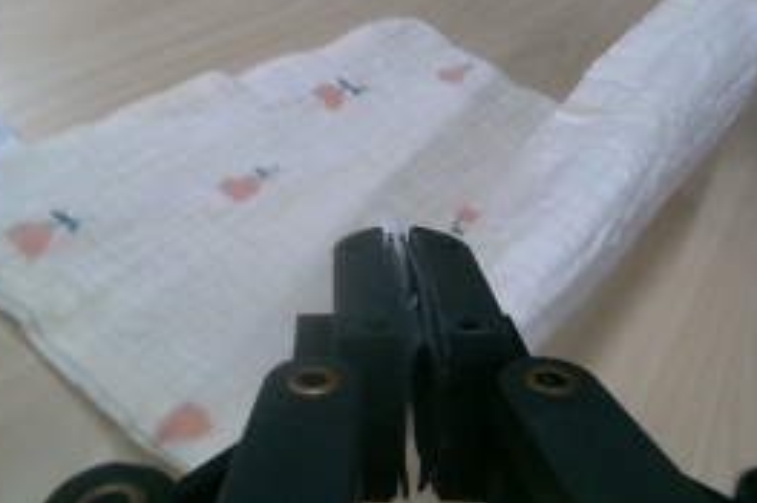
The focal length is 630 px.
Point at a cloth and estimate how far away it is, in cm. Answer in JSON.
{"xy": [145, 231], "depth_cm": 23.1}
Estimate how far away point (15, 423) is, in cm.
17.6
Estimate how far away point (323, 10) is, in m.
0.37
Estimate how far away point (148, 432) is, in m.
0.18
